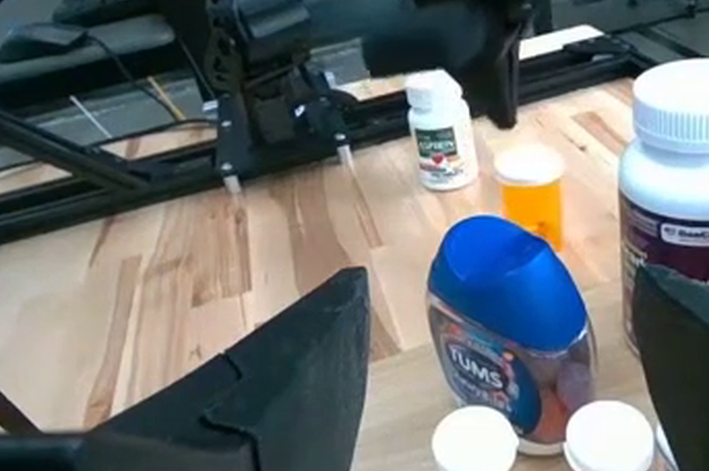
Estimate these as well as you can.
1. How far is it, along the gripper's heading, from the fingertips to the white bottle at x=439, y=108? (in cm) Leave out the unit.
40.1
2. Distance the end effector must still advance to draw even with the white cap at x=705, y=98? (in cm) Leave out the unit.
13.9
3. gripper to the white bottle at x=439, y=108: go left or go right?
left
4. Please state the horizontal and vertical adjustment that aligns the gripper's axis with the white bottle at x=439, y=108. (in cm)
left: 1.9 and down: 7.2
